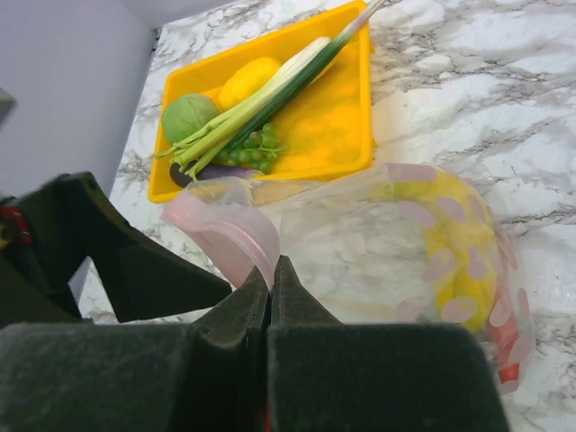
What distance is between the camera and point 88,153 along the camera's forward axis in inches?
29.34

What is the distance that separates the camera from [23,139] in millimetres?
643

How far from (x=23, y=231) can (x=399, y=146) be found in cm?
40.8

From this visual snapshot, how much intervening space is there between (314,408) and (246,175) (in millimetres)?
503

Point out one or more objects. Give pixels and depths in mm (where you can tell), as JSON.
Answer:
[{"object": "cabbage", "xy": [190, 118], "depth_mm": 548}, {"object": "yellow tray", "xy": [333, 135], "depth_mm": 505}, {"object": "pink zipper", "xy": [229, 229], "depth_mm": 140}, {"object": "clear zip-top bag", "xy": [360, 234]}]

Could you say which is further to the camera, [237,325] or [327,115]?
[327,115]

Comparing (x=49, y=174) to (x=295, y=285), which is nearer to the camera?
(x=295, y=285)

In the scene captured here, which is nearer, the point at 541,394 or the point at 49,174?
the point at 541,394

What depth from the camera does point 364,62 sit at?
43.9cm

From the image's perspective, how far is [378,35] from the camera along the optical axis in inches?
20.27

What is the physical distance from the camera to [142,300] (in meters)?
0.225

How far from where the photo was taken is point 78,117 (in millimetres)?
722

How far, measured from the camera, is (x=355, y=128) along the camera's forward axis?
491mm

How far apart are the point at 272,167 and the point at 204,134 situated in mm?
116

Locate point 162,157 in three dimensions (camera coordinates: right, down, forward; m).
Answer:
(-0.205, -0.097, 0.564)

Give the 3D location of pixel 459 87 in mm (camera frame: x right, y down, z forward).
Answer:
(211, -162, 437)

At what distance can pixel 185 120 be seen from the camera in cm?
54.8

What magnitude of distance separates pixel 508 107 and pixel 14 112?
0.784 meters
